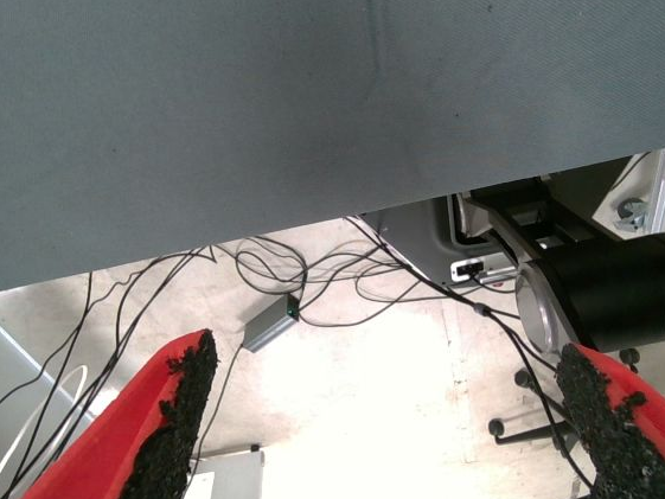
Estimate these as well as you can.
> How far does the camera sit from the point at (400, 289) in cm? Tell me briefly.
Close to 144.7 cm.
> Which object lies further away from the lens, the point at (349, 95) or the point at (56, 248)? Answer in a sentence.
That's the point at (56, 248).
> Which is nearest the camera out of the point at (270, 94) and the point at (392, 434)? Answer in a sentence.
It looks like the point at (270, 94) is nearer.
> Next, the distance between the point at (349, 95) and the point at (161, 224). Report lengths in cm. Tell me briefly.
Around 11.3 cm.
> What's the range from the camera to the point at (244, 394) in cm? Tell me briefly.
Somewhere near 173.6 cm.
